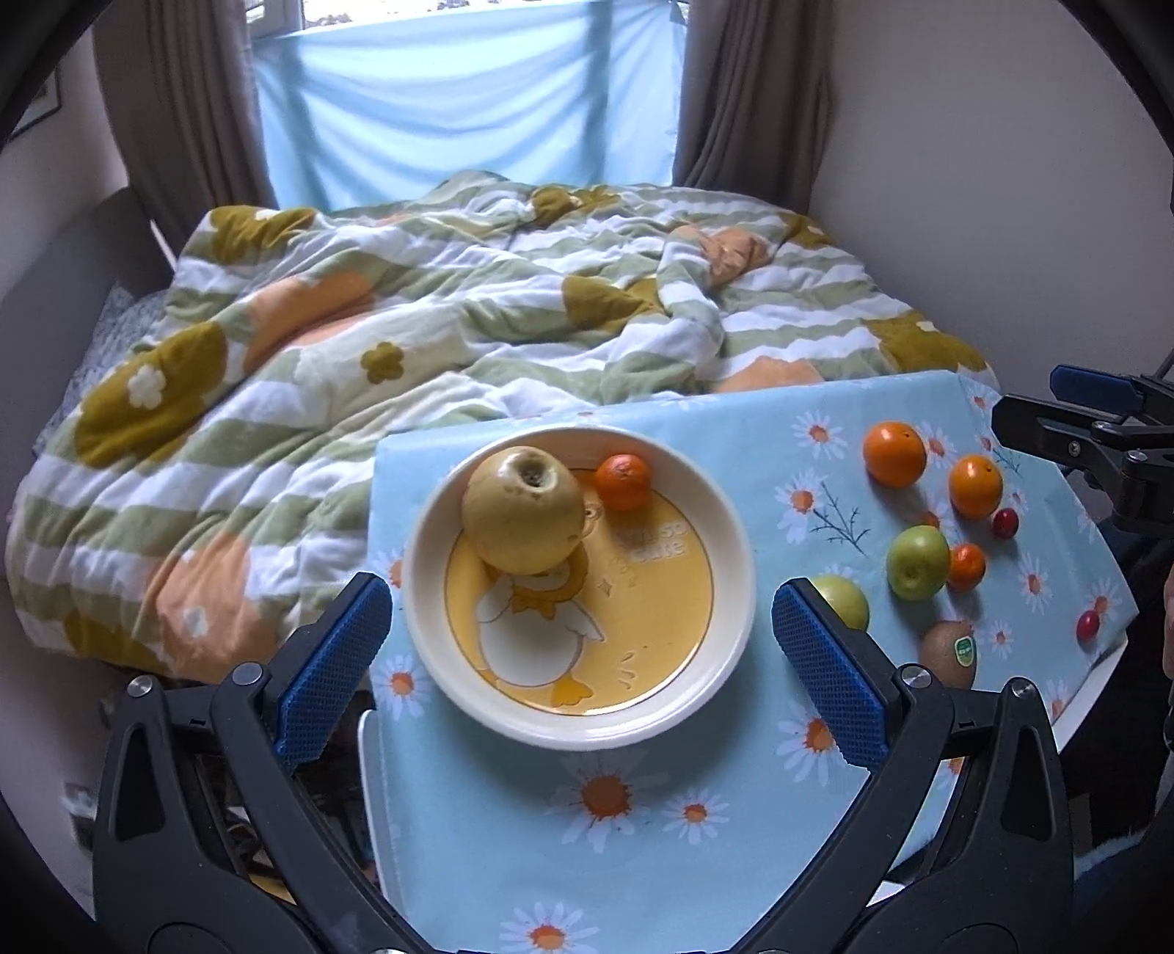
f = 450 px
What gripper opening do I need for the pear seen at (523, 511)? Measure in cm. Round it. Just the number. 7
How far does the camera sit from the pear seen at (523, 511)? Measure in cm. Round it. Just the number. 23
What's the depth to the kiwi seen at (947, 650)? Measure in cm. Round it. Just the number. 20
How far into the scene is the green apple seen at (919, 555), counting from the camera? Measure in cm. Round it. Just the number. 23
